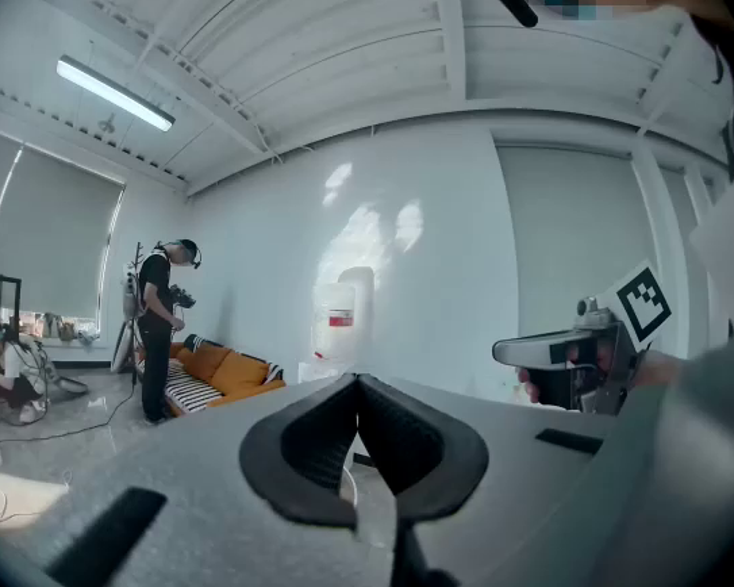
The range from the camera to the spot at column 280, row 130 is 1.6m.
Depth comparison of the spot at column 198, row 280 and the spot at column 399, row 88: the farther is the spot at column 198, row 280.
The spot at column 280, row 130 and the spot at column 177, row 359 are 2.8m apart.
